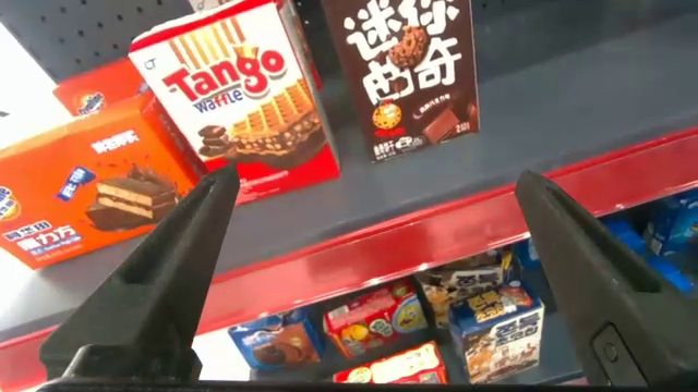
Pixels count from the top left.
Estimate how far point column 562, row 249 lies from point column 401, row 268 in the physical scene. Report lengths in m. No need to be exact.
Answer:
~0.15 metres
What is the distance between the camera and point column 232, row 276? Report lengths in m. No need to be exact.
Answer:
~0.24 metres
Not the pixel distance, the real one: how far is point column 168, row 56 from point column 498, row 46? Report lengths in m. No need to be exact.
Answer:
~0.32 metres
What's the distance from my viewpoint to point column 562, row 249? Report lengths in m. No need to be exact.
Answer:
~0.10 metres
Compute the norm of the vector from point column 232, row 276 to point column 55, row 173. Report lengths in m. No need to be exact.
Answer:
~0.15 metres
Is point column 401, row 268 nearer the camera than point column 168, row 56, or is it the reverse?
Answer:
Point column 168, row 56
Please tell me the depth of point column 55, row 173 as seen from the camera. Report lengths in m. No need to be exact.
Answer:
~0.25 metres
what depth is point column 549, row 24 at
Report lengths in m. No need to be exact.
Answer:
~0.38 metres
